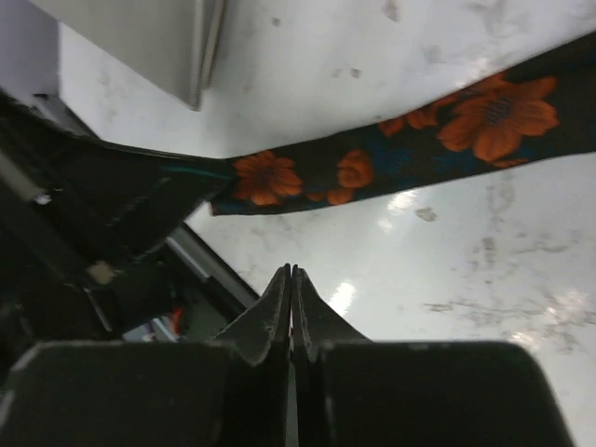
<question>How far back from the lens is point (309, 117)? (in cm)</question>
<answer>About 22.3 cm.</answer>
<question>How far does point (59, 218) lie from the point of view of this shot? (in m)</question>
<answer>It's about 0.159 m away.</answer>
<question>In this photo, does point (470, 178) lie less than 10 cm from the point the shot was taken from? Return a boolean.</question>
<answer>False</answer>
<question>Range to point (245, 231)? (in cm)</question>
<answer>28.7 cm or so.</answer>
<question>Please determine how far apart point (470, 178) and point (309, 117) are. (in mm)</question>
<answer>About 100 mm.</answer>
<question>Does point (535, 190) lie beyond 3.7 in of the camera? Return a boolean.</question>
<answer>True</answer>
